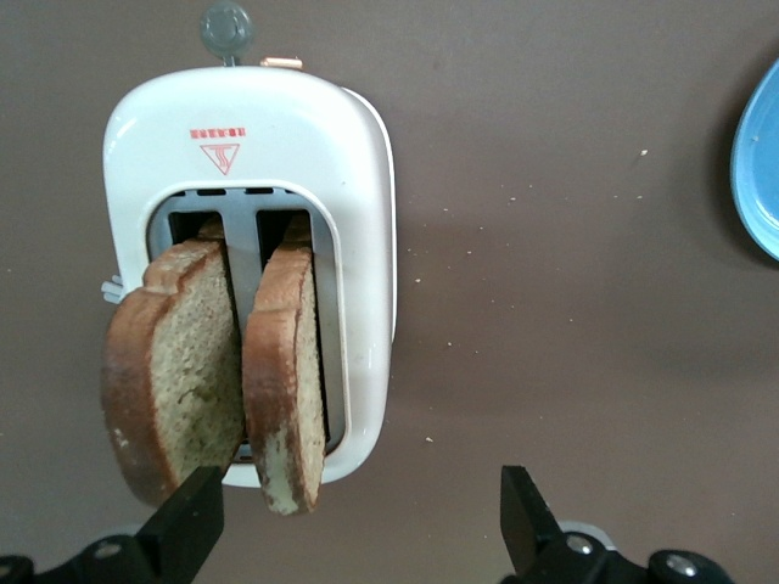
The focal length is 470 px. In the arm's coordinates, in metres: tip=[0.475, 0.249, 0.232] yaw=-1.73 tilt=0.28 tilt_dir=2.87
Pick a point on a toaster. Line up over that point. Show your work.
Toaster: at (365, 170)
Spot straight below the gripper: (377, 364)
Offset right in the image: about -0.002 m
Offset up in the image: about 0.095 m
Image right, in the arm's axes = (cos(yaw), sin(yaw)) = (cos(-1.73), sin(-1.73)) = (-0.159, -0.987)
Image up, in the arm's axes = (-sin(yaw), cos(yaw)) = (0.987, -0.159)
Move = offset right * image right + offset up * image up = -0.002 * (-0.159, -0.987) + 0.095 * (0.987, -0.159) = (0.094, -0.013) m
Goal = tip + move = (0.475, 0.249) + (0.094, -0.013) = (0.569, 0.236) m
Length of the move = sqrt(0.094^2 + (-0.013)^2) = 0.095 m
Lined up already (within 0.02 m)? 0.095 >= 0.02, so no
